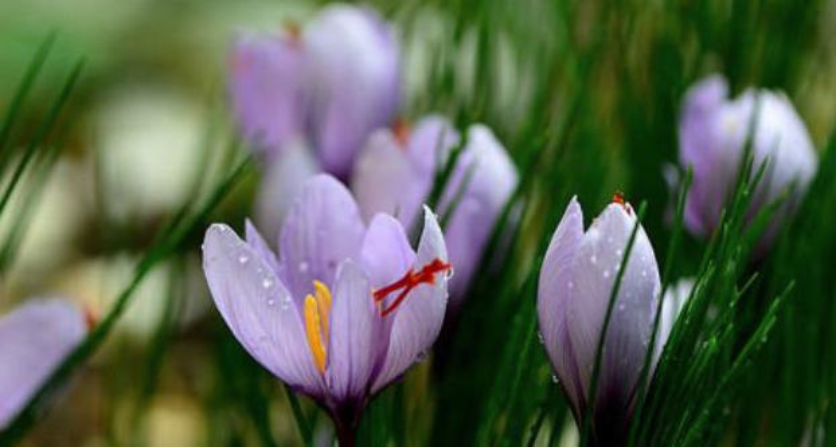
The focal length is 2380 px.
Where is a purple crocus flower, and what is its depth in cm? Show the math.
Location: (332, 295)
Opposite edges: (203, 258), (440, 328)
Size in the image = √((440 - 203)² + (328 - 258)²) = 247 px
Actual size ≈ 4.5 cm
Distance = focal length · actual size / size in the image = 2380 · 4.5 / 247 = 43.4 cm
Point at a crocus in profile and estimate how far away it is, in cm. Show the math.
Location: (461, 196)
Opposite edges: (370, 138), (495, 222)
Size in the image = √((495 - 370)² + (222 - 138)²) = 151 px
Actual size ≈ 3.4 cm
Distance = focal length · actual size / size in the image = 2380 · 3.4 / 151 = 53.6 cm
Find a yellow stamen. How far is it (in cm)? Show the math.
Location: (315, 333)
Opposite edges: (308, 295), (320, 372)
Size in the image = √((320 - 308)² + (372 - 295)²) = 78 px
Actual size ≈ 1.4 cm
Distance = focal length · actual size / size in the image = 2380 · 1.4 / 78 = 42.7 cm
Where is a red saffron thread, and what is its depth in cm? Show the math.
Location: (410, 283)
Opposite edges: (375, 301), (445, 262)
Size in the image = √((445 - 375)² + (301 - 262)²) = 80 px
Actual size ≈ 1.4 cm
Distance = focal length · actual size / size in the image = 2380 · 1.4 / 80 = 41.6 cm
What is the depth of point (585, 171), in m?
0.590
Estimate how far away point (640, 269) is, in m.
0.430
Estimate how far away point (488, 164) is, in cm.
52.7
